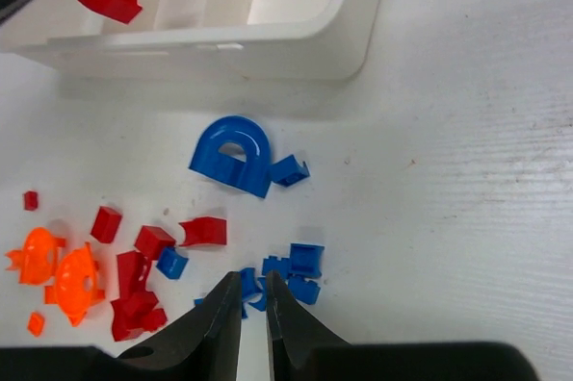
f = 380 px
from the camera's view, the small orange brick at 37,320 is, relative to the small blue brick at 287,171, on the left.
Toward the small orange brick at 37,320, the small blue brick at 287,171 must move in the image in this vertical direction: down.
toward the small blue brick at 287,171, the camera-relative depth direction for the small orange brick at 37,320: closer
